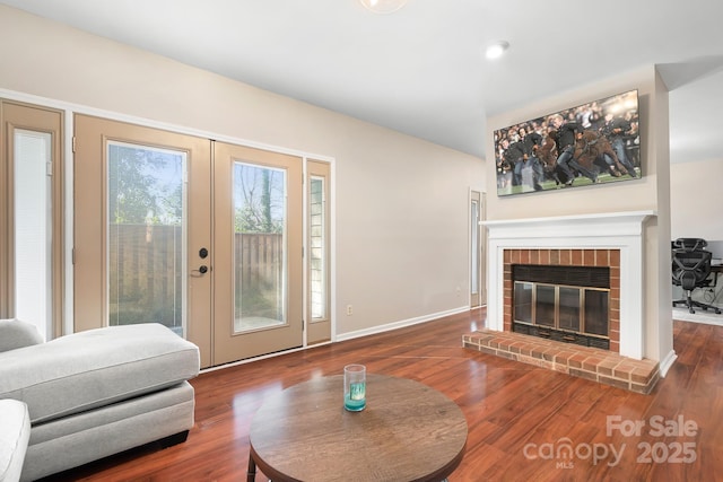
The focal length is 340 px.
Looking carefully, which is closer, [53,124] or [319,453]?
[319,453]

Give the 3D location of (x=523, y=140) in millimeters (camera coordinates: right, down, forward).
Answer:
(1697, -1052, 3574)

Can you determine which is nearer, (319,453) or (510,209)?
(319,453)

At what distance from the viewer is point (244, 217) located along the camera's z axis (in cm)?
326

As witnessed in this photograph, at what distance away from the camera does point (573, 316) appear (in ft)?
11.1

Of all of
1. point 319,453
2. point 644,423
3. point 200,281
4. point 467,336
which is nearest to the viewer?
point 319,453

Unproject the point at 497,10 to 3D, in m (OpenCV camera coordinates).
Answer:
(0.88, -1.49, 2.21)

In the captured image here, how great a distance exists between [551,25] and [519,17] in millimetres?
277

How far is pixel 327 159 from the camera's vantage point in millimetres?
3865

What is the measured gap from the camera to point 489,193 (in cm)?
401

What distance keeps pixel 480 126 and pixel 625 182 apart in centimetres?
184

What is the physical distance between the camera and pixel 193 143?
2936 mm

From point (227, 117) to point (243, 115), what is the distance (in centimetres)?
16

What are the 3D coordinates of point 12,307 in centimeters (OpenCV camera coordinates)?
(-221, 42, 216)

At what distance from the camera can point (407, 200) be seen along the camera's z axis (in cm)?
475

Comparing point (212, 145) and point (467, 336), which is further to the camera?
point (467, 336)

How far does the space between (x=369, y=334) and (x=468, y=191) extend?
9.88 ft

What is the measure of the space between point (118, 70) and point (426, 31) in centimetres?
231

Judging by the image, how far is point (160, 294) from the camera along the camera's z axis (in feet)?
9.19

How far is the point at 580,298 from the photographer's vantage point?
3.33 meters

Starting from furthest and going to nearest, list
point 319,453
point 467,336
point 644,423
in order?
point 467,336
point 644,423
point 319,453

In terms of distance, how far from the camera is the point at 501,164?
150 inches

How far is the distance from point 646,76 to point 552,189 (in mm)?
1148
